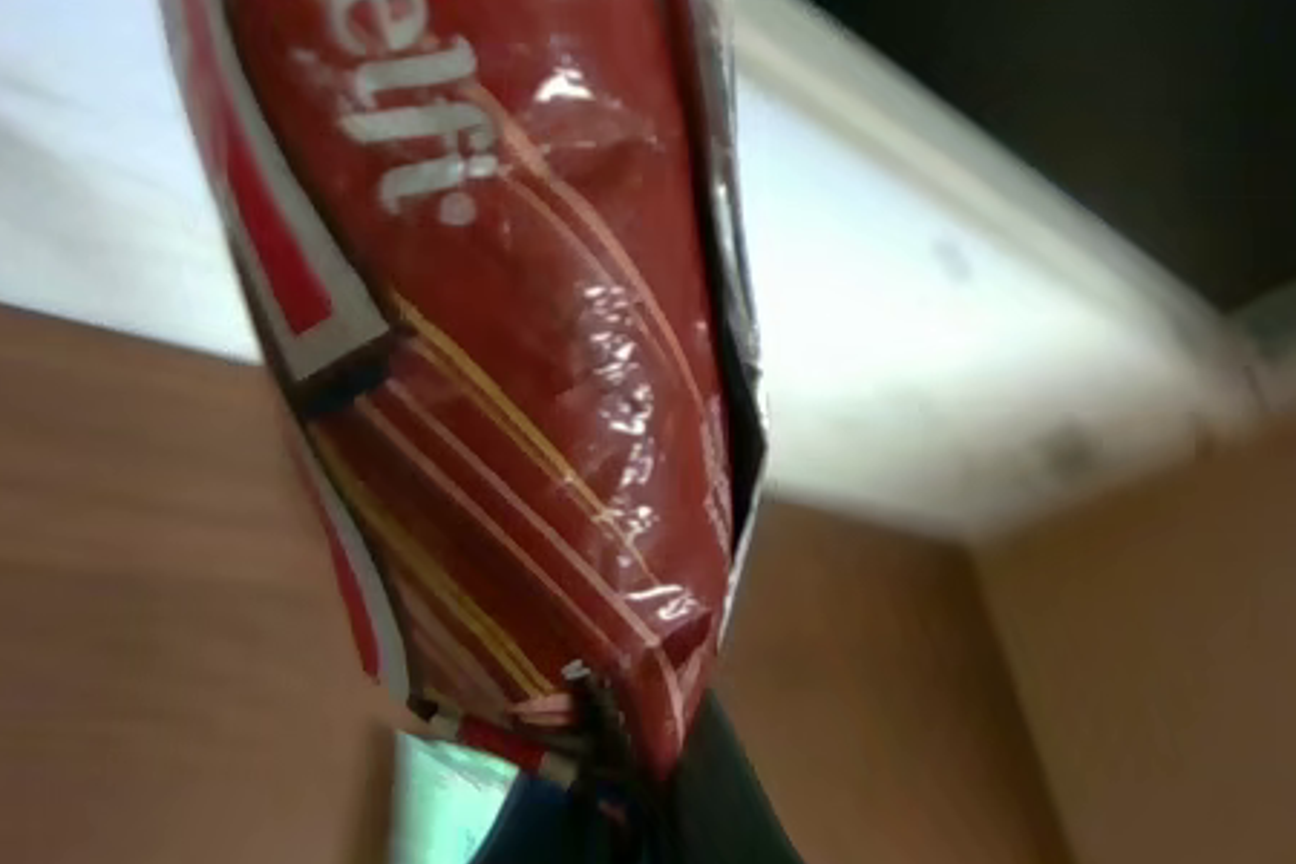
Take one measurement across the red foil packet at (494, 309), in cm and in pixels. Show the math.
Actual span ≈ 4.0 cm
Edges: (258, 329), (746, 288)
Span in pixels = √((746 - 258)² + (329 - 288)²) = 490 px
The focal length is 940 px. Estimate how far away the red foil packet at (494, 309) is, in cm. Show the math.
Depth = focal length · actual span / span in pixels = 940 · 4.0 / 490 = 7.7 cm
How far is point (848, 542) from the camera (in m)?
1.01
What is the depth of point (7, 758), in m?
0.44
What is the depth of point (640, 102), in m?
0.07
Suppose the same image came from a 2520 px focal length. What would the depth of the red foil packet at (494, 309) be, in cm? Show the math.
Depth = focal length · actual span / span in pixels = 2520 · 4.0 / 490 = 20.6 cm
